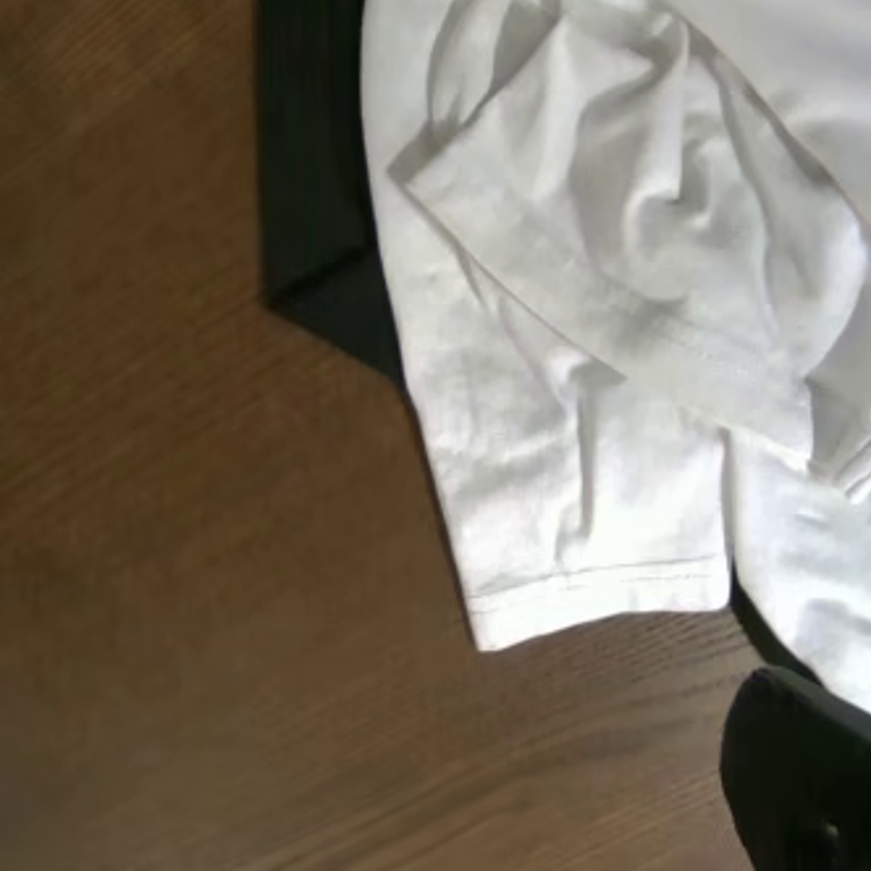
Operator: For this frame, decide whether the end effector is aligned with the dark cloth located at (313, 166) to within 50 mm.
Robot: Yes.
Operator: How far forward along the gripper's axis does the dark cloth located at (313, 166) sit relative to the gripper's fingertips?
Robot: 0.206 m.
